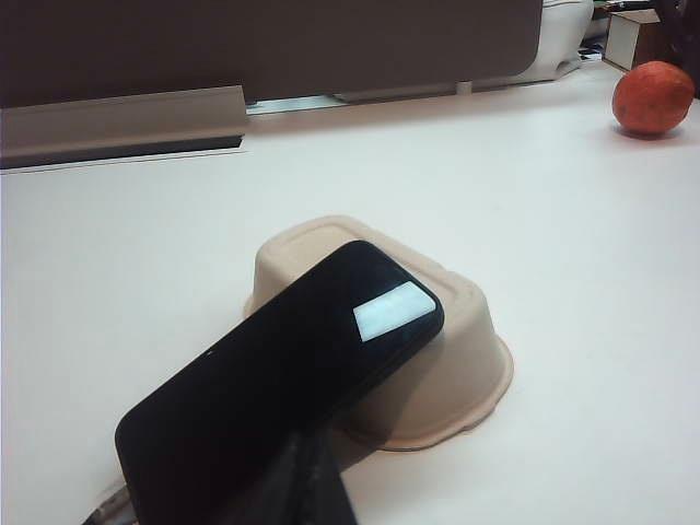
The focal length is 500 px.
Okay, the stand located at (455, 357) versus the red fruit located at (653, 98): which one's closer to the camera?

The stand

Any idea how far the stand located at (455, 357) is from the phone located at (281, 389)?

0.087 m

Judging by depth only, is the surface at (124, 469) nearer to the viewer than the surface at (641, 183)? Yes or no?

Yes

